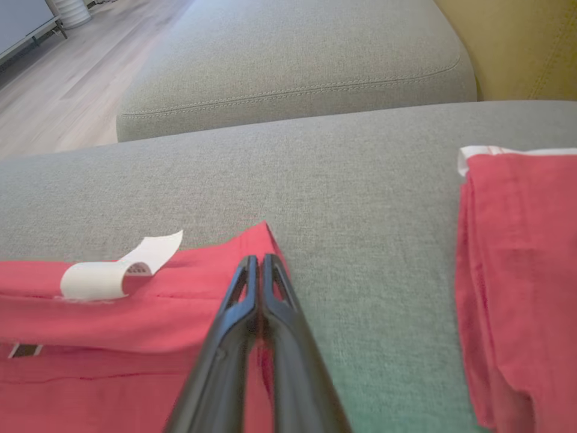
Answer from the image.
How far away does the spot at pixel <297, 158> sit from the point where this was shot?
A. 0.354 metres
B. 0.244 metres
B
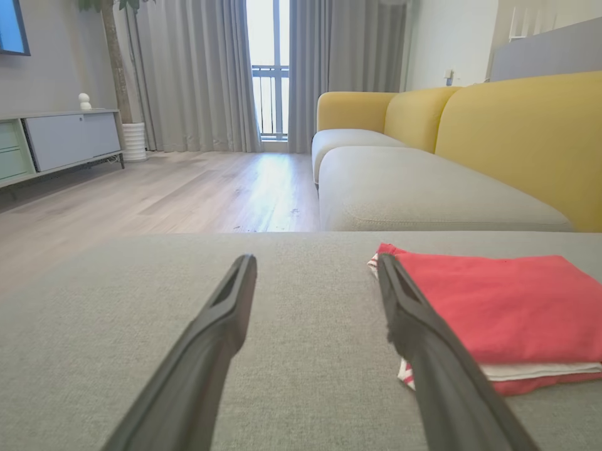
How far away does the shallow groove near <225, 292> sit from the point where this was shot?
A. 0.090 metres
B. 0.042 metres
A
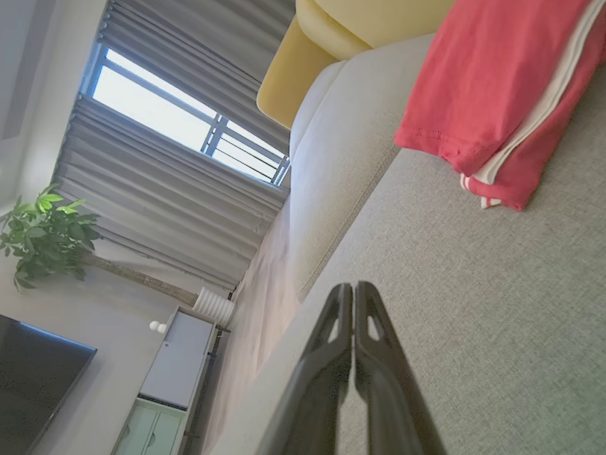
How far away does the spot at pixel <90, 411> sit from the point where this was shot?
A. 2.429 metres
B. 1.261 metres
A
